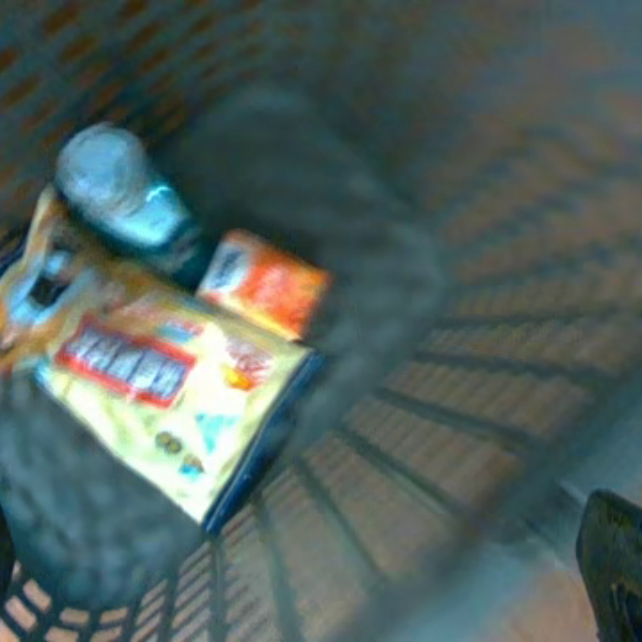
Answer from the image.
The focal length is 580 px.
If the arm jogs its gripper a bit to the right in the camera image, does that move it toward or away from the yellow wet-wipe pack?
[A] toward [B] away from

B

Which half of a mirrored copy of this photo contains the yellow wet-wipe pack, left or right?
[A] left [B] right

B

